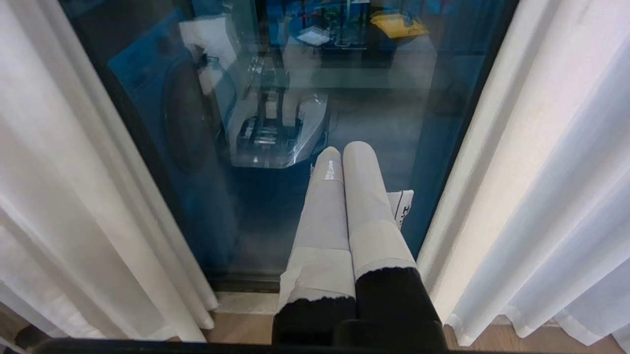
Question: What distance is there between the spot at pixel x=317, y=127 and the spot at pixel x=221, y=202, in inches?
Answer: They're about 15.8 inches apart.

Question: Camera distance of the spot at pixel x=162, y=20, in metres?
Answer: About 0.583 metres.

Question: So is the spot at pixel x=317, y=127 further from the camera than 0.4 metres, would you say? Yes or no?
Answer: yes

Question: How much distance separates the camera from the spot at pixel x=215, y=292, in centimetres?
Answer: 126.5 centimetres or so.

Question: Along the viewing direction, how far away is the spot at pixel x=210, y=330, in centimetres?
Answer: Looks like 115.8 centimetres.

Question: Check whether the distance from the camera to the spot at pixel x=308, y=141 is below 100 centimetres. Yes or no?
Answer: yes

